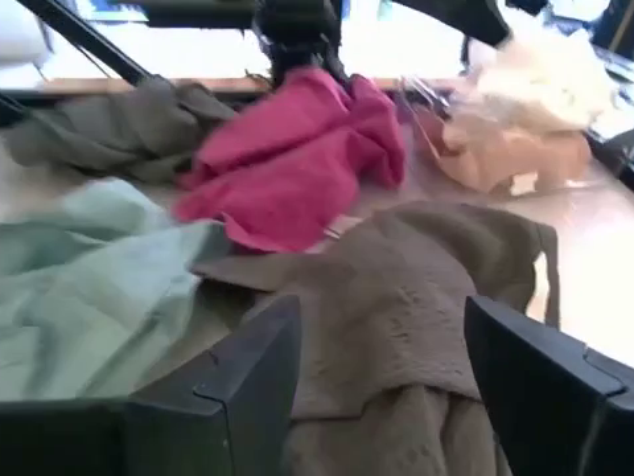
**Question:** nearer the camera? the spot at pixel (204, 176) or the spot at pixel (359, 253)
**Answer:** the spot at pixel (359, 253)

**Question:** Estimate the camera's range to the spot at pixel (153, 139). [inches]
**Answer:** around 16.1 in

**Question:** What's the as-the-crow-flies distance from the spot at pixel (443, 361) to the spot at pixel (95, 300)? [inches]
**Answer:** around 7.7 in

